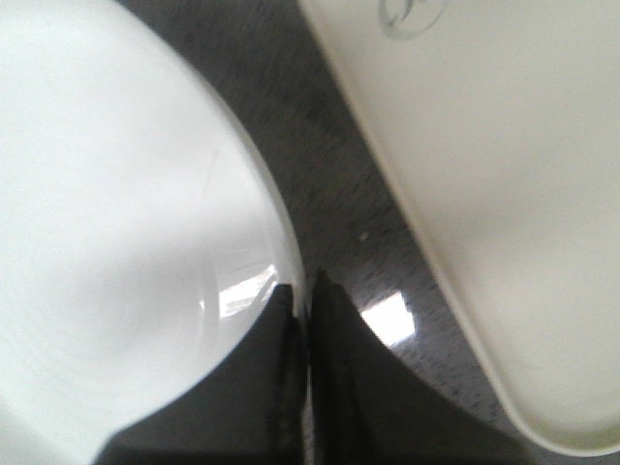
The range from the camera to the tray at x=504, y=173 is 21.2 centimetres.
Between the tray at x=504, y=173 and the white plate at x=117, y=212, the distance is 16.0 centimetres.
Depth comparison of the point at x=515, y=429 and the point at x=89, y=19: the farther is the point at x=515, y=429.
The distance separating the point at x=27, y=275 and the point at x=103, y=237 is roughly 3.2 centimetres.
